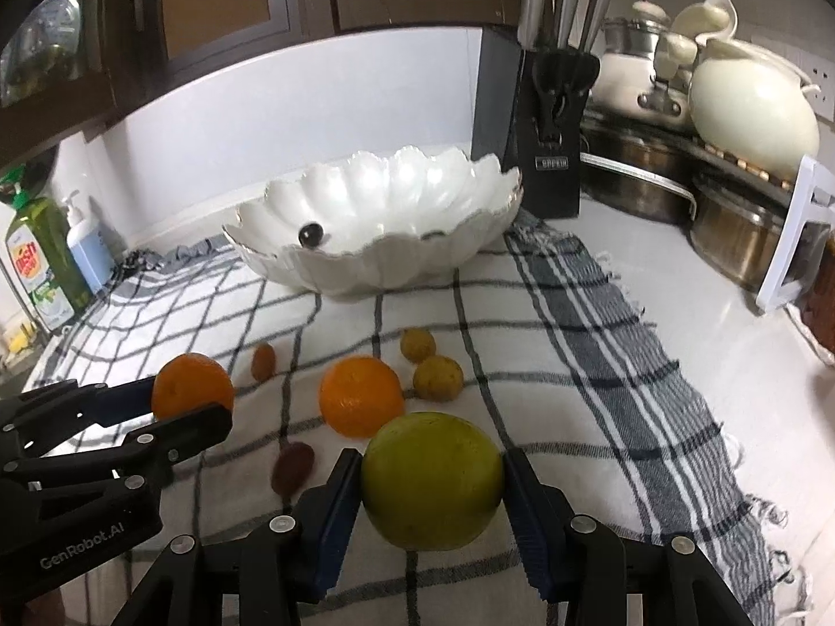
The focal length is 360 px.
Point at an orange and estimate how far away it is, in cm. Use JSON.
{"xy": [361, 396], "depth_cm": 17.4}
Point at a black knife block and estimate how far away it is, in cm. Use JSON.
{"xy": [505, 126], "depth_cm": 31.2}
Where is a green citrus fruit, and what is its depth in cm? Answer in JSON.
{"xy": [431, 474], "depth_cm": 9.9}
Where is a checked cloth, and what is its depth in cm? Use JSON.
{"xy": [569, 378], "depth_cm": 20.9}
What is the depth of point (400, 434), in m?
0.109
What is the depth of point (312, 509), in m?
0.085
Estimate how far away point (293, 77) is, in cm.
33.2
